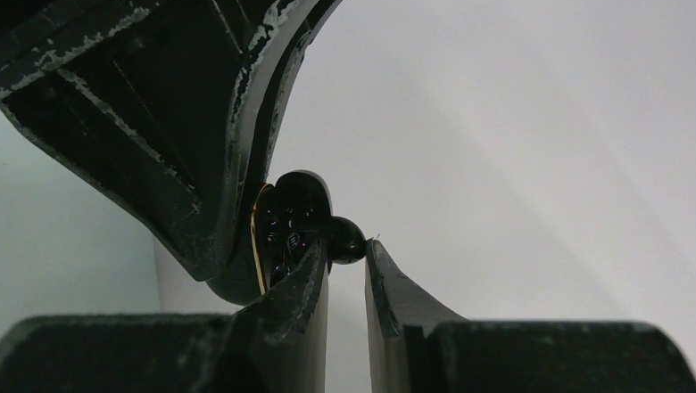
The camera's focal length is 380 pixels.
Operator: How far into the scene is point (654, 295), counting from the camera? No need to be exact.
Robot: It's 0.47 m away.
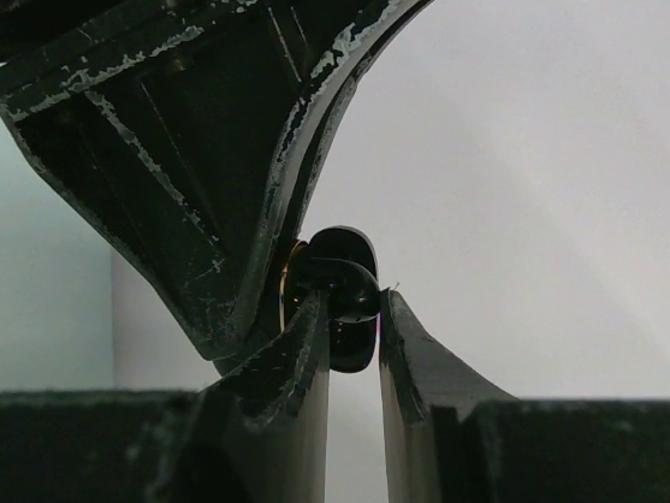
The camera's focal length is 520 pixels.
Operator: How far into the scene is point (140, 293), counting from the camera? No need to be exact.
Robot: It's 0.60 m away.
